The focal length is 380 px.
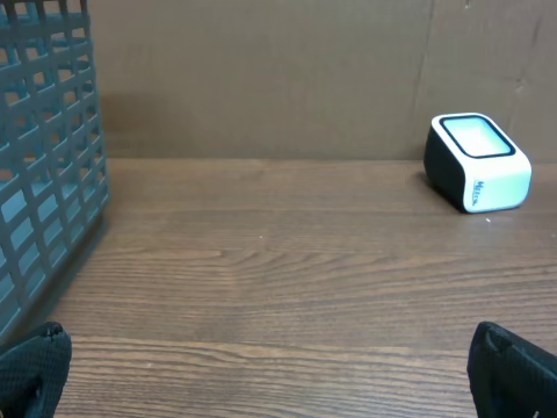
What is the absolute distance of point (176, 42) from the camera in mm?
556

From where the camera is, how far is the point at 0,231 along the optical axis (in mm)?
236

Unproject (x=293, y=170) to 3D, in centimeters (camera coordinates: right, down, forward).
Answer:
(2.2, -6.0, 58.7)

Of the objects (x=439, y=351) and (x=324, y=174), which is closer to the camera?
(x=439, y=351)

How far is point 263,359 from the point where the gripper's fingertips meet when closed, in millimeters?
211

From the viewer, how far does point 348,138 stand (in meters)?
0.61

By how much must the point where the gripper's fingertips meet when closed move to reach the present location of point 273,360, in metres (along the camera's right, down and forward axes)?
(0.001, 0.082, 0.194)

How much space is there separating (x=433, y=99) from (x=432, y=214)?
7.90 inches

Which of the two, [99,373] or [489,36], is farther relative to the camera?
[489,36]

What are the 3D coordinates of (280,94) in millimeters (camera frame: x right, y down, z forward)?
(2, -177, 585)

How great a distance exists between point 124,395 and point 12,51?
0.815ft

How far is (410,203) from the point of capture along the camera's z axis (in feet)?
1.62

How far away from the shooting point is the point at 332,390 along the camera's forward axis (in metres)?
0.27

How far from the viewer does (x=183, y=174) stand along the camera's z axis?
1.895 feet

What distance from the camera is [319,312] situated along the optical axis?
0.33m

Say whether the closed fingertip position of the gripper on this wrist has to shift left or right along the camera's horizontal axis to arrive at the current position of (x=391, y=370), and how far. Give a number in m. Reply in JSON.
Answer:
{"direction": "right", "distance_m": 0.089}

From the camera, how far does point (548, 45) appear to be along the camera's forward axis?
526 millimetres

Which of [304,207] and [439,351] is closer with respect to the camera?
[439,351]

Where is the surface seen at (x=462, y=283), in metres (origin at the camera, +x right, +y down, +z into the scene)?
(0.175, 0.071, 0.364)

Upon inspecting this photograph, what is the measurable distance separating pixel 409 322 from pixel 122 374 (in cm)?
23.4

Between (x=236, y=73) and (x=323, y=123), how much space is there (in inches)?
6.13

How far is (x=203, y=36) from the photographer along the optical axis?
21.63 inches

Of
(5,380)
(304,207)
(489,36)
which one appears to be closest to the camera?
(5,380)

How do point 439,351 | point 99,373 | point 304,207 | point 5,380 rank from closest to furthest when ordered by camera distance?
point 5,380 → point 99,373 → point 439,351 → point 304,207

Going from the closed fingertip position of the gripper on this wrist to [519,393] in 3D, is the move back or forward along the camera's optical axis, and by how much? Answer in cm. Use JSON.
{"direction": "back", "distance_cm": 2.1}

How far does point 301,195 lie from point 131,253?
0.23m

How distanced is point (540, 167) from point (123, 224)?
23.97 inches
